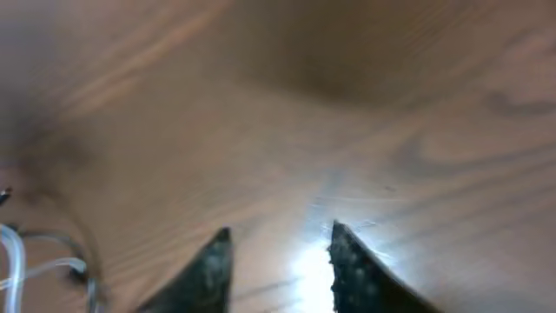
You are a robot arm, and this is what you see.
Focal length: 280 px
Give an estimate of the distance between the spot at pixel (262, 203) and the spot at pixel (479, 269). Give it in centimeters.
Approx. 17.7 cm.
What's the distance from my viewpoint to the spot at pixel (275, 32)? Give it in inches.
Approx. 9.6 in.
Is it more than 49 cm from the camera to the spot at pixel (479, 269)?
No.
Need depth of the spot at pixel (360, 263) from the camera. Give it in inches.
Approx. 2.7 in.
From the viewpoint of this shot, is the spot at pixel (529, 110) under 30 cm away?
Yes.
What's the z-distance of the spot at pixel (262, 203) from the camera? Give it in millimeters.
Approx. 253 mm.
